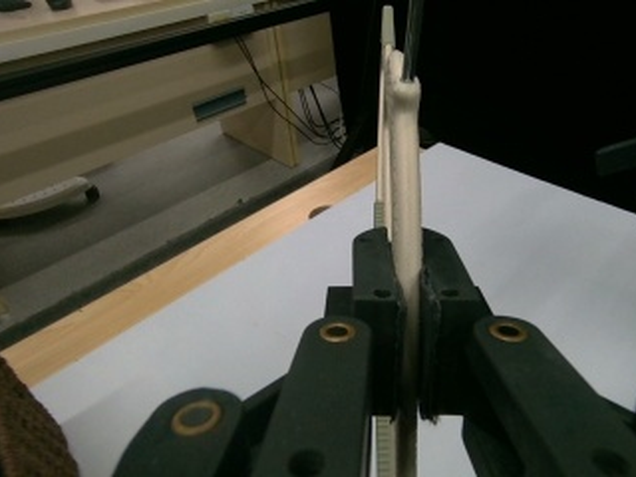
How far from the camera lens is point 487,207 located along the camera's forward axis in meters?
0.564

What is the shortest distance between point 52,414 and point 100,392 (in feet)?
0.131

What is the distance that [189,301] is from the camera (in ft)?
1.622

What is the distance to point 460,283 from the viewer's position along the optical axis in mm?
82

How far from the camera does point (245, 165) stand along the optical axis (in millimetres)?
1976

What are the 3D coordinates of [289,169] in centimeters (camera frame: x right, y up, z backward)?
(-12.2, 30.0, -190.6)

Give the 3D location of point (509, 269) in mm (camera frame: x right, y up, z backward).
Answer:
(218, -35, -474)

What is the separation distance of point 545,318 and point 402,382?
397mm

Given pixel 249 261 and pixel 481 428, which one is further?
pixel 249 261

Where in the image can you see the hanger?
(404, 199)

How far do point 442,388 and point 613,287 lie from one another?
0.460 m

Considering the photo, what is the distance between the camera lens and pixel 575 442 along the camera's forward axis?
4.8cm

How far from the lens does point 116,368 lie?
0.434m

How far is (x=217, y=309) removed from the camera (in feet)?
1.574

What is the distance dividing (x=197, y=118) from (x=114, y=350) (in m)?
1.253

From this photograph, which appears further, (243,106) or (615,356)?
(243,106)

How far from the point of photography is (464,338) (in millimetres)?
77

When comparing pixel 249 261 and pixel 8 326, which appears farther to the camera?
pixel 8 326
